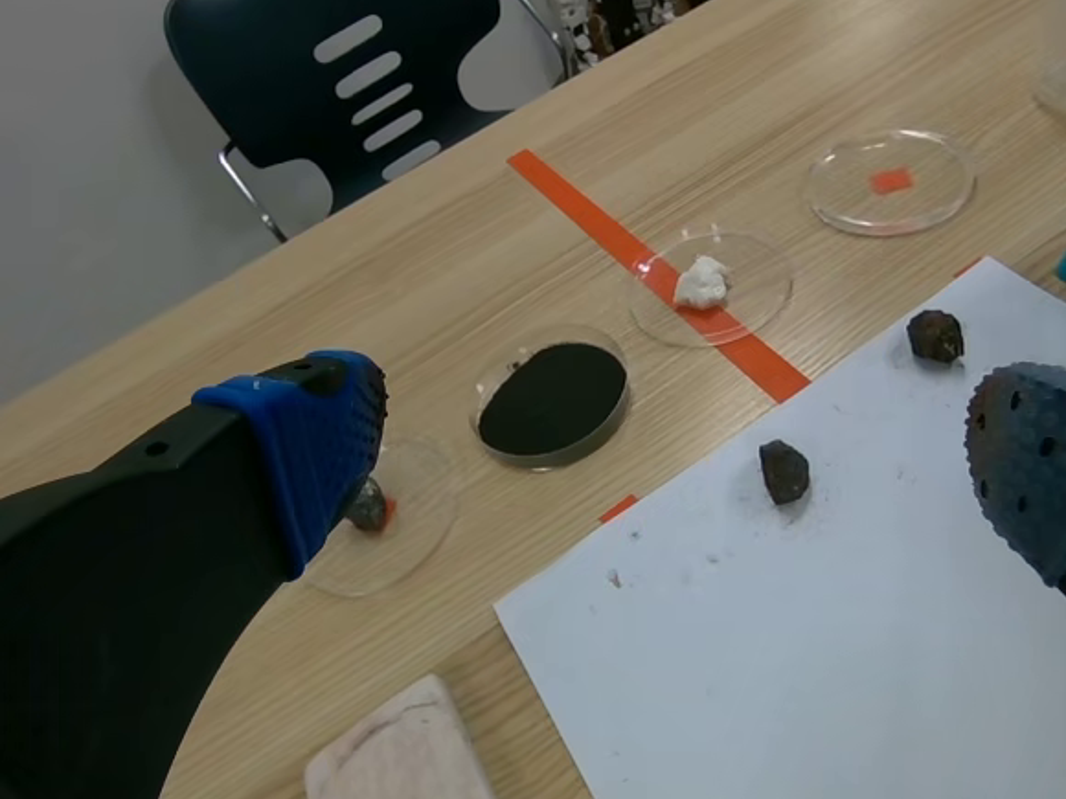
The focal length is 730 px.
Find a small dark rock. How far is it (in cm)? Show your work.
Pixel: (785, 469)
Edge pixels: (778, 441), (793, 500)
Apparent span = sqrt((793 - 778)^2 + (500 - 441)^2) = 61 px
True span ≈ 2.6 cm
Depth = focal length * true span / apparent span = 730 * 2.6 / 61 = 31.1 cm
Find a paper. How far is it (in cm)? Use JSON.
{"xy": [855, 654], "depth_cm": 26.8}
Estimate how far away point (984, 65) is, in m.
0.47
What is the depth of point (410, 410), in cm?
41.8
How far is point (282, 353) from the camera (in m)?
0.49
